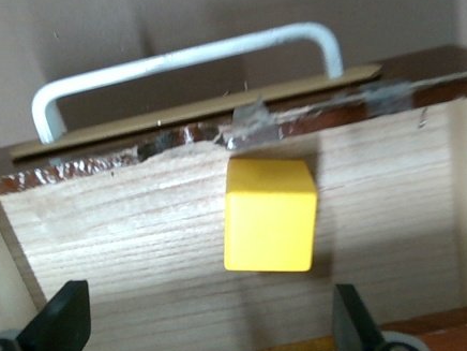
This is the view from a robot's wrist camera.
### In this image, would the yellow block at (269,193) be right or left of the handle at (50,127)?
right

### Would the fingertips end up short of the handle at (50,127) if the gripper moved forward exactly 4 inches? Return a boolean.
false

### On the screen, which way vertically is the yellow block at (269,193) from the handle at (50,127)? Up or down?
down

